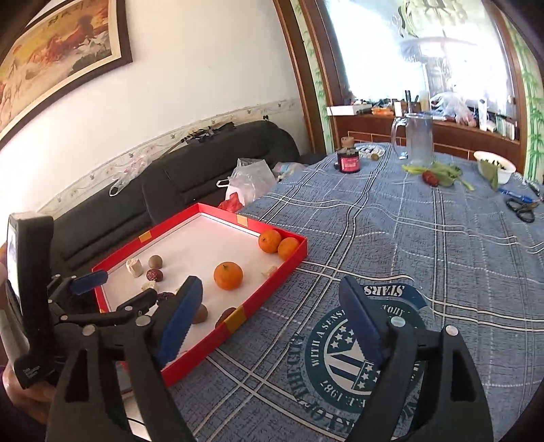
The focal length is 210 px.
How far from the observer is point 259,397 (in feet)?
0.434

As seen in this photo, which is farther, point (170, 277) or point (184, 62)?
point (184, 62)

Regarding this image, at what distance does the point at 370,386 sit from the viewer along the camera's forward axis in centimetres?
11.9

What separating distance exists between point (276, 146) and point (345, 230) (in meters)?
1.164

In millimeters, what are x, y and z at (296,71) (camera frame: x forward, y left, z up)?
(1244, -201, 1134)

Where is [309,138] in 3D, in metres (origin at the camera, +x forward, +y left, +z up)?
(1.538, -0.316, 0.678)

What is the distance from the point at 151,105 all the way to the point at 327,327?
4.718 feet

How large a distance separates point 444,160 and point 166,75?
153.0 cm

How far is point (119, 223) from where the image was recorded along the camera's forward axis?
88.8 centimetres

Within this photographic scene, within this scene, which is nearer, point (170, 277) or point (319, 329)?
point (319, 329)

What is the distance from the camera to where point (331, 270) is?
24.7cm

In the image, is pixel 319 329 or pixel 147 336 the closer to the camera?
pixel 147 336

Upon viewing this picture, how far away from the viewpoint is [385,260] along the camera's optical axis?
0.226 meters

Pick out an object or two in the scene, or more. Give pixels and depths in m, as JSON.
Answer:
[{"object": "tablecloth", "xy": [424, 238], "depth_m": 0.246}]

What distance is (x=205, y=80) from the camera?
1.145 metres

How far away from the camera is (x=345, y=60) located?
1.096 metres

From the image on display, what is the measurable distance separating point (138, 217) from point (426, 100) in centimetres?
170.9

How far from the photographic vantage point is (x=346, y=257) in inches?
10.30
